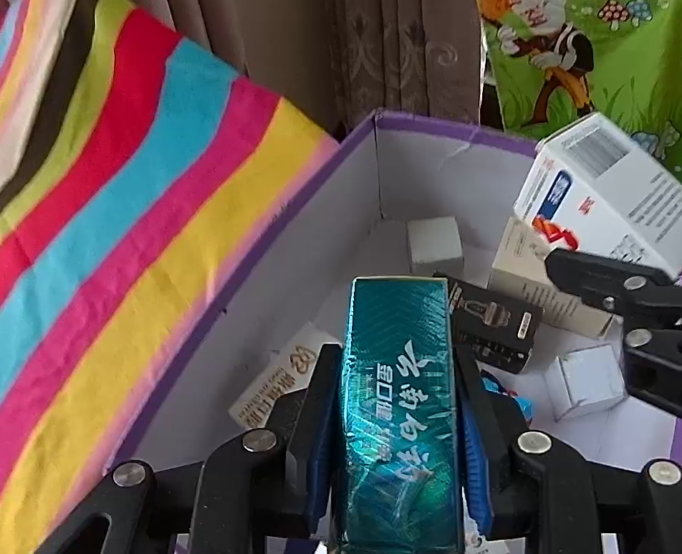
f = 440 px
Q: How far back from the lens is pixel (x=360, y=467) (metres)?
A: Around 0.085 metres.
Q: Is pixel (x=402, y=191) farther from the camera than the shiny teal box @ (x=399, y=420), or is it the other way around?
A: Pixel (x=402, y=191).
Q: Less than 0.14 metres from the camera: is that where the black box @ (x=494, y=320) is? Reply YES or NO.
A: NO.
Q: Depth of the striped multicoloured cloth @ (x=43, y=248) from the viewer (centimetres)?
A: Around 28.2 centimetres.
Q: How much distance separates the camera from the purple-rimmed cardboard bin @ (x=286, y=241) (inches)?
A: Around 10.8 inches.
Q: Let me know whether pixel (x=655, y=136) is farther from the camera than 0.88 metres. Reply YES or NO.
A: NO.
